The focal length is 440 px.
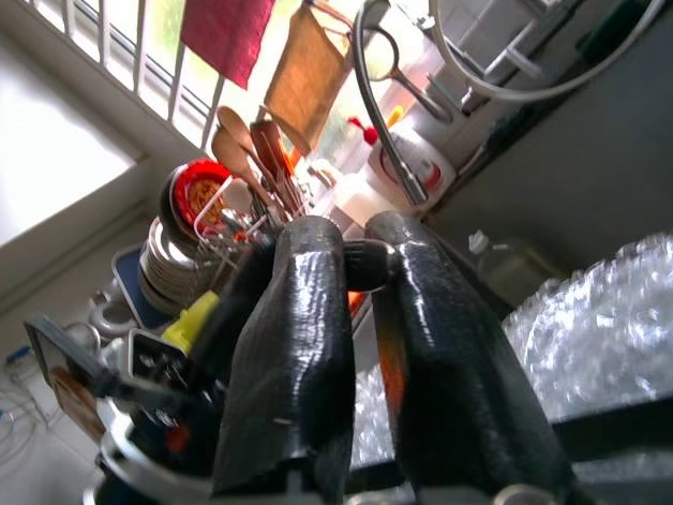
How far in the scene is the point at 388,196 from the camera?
2.524 ft

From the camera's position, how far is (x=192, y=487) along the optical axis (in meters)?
0.187

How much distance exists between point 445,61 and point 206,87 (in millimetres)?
548

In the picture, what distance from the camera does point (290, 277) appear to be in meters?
0.069

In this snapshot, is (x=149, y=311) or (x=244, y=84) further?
(x=149, y=311)

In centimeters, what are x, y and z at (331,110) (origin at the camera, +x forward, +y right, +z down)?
(77.0, -0.9, -25.5)

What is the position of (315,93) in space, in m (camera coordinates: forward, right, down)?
(0.724, -0.036, -0.269)

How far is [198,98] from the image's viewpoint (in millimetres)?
901

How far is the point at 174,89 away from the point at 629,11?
30.69 inches

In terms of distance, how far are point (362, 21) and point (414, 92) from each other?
0.507 ft

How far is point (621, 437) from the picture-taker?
82 millimetres

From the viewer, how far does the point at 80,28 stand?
933 millimetres

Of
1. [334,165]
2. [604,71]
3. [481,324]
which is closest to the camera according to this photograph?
[481,324]

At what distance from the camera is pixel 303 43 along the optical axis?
67.5cm

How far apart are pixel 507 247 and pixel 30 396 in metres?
1.123

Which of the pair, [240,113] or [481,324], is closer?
[481,324]

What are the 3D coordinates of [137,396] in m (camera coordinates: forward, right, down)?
(0.181, -0.084, 0.061)

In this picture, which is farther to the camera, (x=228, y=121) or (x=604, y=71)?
(x=228, y=121)

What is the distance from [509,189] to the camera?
56.8 cm

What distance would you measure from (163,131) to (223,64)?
26.0cm

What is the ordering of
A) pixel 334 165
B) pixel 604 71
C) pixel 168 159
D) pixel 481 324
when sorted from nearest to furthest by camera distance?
pixel 481 324, pixel 604 71, pixel 334 165, pixel 168 159

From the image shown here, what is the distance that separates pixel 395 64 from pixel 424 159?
14.3 cm

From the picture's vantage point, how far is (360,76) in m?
0.491
